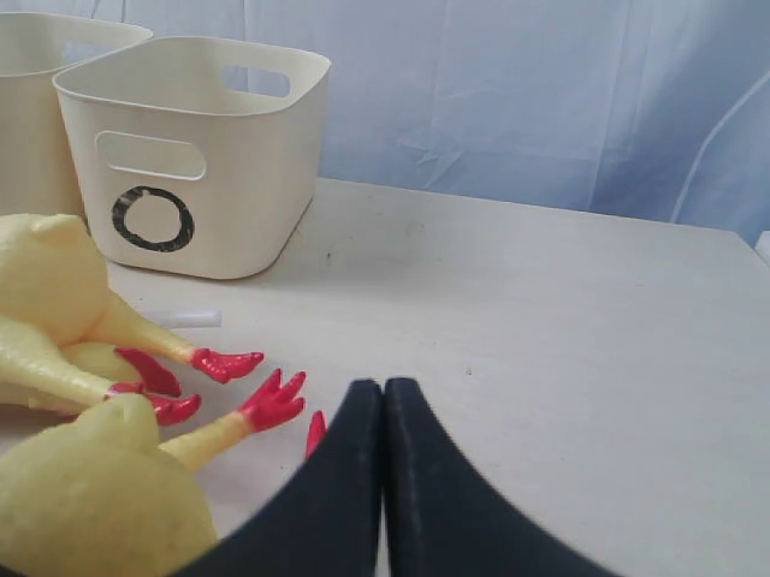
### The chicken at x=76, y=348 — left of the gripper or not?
yep

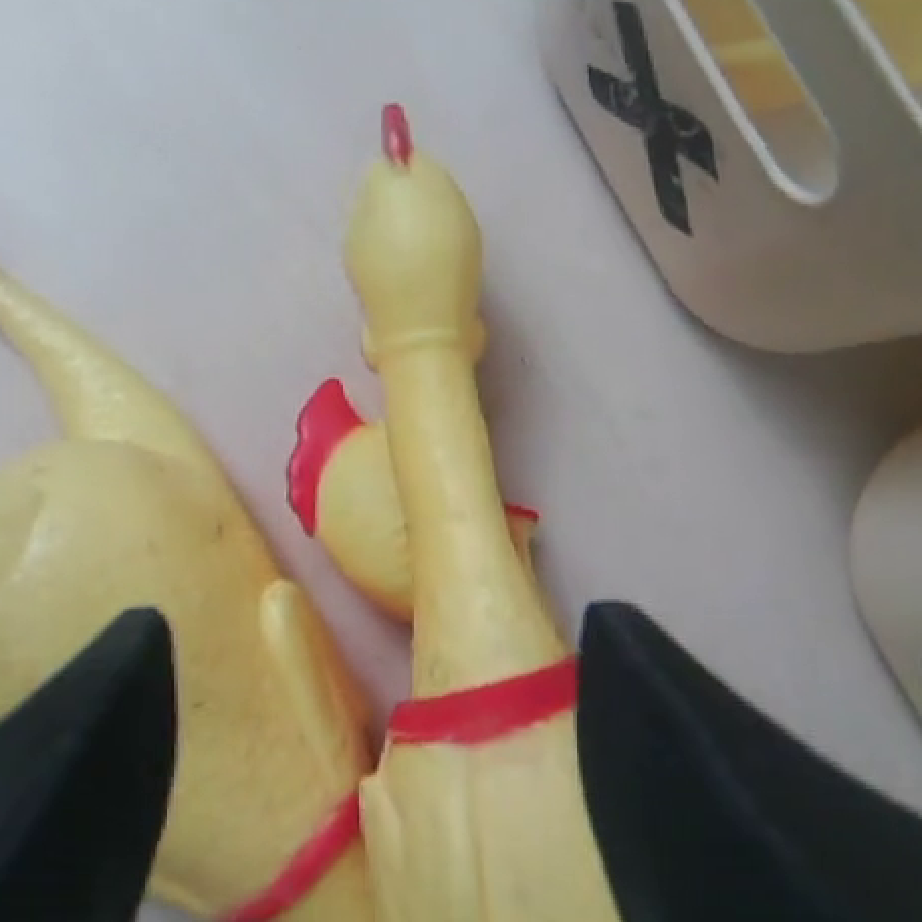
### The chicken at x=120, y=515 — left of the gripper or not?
yep

